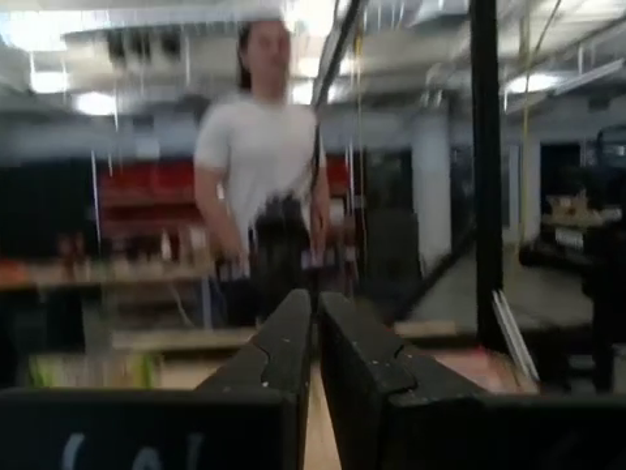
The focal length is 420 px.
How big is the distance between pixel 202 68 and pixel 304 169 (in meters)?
3.210

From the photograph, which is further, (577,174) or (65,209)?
(577,174)

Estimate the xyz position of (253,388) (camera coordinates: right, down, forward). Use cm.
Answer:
(-0.8, 2.1, 5.8)

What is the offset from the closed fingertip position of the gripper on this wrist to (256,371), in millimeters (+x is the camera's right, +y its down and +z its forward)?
(-10, 0, -47)

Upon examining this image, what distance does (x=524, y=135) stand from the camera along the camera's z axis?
15.455 ft

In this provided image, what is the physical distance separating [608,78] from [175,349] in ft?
17.767

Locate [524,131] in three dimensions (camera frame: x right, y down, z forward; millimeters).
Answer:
(2271, -1116, 4706)

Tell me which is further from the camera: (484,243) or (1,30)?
(1,30)

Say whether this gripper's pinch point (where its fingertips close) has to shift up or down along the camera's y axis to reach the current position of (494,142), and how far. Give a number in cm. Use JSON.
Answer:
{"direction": "up", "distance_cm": 18.1}

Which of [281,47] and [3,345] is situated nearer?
[281,47]

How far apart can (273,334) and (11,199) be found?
4703 mm

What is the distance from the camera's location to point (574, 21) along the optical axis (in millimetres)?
4101

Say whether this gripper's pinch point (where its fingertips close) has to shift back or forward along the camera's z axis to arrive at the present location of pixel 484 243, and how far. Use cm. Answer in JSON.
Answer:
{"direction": "forward", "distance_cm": 66.6}

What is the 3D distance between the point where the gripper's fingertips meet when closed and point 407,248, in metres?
3.733

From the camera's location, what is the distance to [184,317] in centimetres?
368.1

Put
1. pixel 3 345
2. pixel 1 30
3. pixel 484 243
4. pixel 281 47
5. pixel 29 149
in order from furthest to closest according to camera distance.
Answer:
1. pixel 29 149
2. pixel 1 30
3. pixel 3 345
4. pixel 281 47
5. pixel 484 243

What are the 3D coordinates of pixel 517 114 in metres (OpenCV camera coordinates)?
(2.178, -1.294, 4.684)

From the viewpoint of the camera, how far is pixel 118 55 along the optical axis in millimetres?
3892

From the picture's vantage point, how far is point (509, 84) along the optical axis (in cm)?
455.6

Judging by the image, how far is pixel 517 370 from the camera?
0.708m

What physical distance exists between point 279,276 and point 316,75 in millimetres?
4055

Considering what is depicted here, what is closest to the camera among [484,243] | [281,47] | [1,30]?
[484,243]

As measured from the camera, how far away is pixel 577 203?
15.468 ft

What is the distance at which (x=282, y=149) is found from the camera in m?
1.337

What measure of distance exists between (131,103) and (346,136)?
2268mm

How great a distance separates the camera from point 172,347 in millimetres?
835

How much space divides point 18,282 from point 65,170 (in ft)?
4.881
